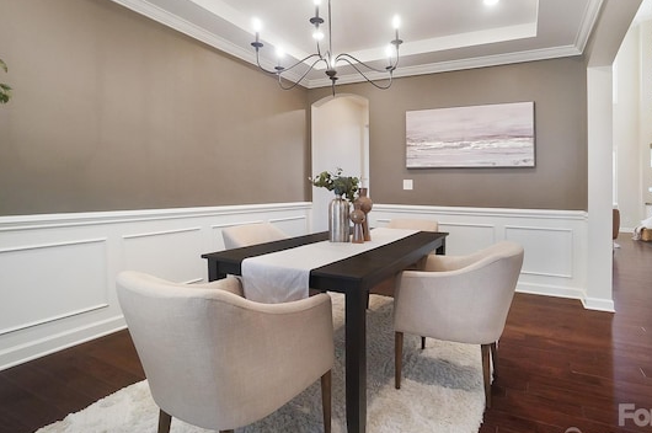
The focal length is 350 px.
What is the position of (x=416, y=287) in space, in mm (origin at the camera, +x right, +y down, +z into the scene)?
(497, 383, 1883)

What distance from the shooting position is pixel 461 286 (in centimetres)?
176

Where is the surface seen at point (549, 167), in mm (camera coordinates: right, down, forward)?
(2372, -515, 3561)

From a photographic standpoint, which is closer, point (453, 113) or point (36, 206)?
point (36, 206)

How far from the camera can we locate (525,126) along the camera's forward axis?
3.61 meters

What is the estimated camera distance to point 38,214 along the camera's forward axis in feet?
8.01

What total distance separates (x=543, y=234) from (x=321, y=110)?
3.29 m

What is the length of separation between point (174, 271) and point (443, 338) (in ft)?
8.01

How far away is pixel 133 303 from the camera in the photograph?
1173mm

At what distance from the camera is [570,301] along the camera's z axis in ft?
11.0

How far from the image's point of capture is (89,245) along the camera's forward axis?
8.82ft

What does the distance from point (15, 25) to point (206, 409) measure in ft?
8.63

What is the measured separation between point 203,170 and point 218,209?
41 cm

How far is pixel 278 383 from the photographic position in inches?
50.4

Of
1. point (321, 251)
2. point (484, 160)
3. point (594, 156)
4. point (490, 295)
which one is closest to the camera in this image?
point (490, 295)

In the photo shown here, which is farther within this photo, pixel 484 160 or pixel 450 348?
pixel 484 160

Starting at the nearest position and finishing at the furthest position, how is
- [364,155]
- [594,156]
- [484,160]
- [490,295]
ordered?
[490,295]
[594,156]
[484,160]
[364,155]

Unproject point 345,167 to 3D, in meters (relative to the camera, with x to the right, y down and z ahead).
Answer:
(0.34, -0.82, 5.94)

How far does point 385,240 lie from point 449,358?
2.91 feet

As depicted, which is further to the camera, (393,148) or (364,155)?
(364,155)

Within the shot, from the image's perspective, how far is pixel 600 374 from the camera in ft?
6.60

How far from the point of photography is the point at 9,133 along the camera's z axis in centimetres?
231

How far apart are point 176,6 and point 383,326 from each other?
309 centimetres
